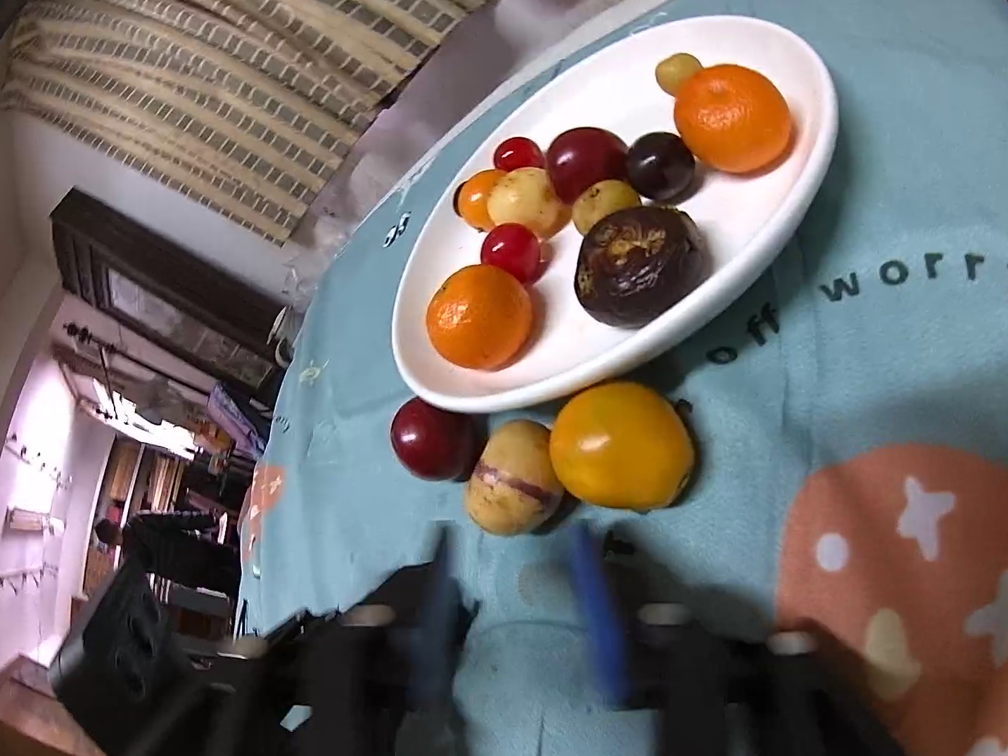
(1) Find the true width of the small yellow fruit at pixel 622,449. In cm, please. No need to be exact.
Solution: 4 centimetres
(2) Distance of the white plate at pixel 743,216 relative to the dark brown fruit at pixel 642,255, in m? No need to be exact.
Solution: 0.05 metres
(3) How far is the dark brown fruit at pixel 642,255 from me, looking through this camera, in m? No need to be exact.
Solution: 0.12 metres
